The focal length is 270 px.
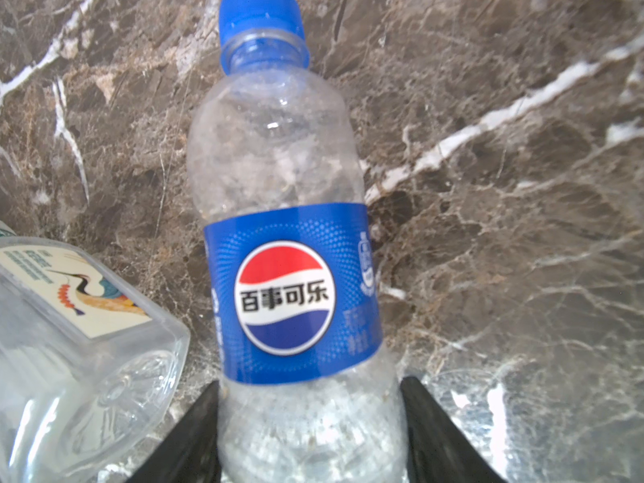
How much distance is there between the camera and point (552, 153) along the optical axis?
10.2cm

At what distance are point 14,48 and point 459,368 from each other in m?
0.300

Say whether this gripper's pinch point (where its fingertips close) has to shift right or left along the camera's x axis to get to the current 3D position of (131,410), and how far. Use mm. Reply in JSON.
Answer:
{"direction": "left", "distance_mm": 77}

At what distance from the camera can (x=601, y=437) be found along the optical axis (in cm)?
10.5

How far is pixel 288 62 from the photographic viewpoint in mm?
83

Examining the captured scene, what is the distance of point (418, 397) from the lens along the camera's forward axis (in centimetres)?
8.2

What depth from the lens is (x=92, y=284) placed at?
0.123m

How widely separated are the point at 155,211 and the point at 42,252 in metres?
0.051

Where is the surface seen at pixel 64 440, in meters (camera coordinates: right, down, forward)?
(-0.087, 0.062, 0.089)

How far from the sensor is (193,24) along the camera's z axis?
0.132 meters

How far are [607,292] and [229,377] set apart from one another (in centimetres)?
13.3

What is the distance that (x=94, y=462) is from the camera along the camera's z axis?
104mm

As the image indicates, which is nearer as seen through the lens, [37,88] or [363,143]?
[363,143]

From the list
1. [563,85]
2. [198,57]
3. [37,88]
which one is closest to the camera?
[563,85]

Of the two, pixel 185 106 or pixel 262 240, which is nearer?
pixel 262 240

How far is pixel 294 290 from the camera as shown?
6.9 cm

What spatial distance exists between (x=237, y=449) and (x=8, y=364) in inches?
3.53

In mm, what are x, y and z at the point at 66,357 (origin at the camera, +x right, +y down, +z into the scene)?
(-85, 36, 88)

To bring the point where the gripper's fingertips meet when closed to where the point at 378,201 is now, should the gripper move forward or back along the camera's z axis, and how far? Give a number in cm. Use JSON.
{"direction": "forward", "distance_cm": 2.3}

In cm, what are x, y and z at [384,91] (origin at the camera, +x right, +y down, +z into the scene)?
(2.6, -5.9, 11.4)

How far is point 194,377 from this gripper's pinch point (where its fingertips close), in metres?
0.086

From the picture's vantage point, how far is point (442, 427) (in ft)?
0.230

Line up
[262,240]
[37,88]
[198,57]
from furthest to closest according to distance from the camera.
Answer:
[37,88], [198,57], [262,240]

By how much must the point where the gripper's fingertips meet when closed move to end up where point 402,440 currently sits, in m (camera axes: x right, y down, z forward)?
(0.025, 0.001, -0.020)

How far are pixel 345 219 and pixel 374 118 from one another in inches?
2.45

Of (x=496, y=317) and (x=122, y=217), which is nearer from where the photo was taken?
(x=496, y=317)

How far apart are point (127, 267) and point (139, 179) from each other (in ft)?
0.156
